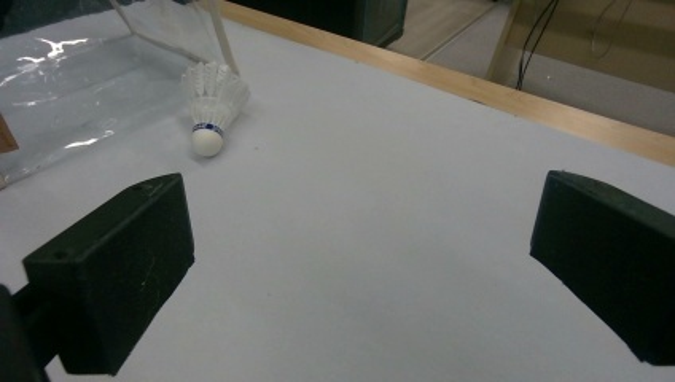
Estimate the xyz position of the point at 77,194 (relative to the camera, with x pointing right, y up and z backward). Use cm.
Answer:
(-20.5, -0.3, -27.1)

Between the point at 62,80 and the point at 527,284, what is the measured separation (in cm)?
50.2

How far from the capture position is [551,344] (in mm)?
201

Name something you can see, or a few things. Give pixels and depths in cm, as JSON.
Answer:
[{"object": "shuttlecock", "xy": [214, 107], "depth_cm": 30.6}]

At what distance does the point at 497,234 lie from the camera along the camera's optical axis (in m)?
0.257

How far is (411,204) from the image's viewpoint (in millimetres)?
276

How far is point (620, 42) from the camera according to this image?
115.6 cm

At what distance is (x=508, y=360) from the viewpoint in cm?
19.4

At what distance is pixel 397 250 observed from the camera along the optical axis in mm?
245

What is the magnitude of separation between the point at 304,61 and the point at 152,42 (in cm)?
20.9

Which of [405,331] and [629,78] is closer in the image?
[405,331]

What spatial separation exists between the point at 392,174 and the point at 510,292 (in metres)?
0.128

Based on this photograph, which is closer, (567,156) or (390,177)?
(390,177)

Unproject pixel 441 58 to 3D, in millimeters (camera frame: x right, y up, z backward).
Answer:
(617, 781, -2031)

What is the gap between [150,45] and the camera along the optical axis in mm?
456

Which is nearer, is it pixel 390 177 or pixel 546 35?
pixel 390 177

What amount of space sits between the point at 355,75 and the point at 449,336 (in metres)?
0.317

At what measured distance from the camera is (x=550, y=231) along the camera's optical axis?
84mm
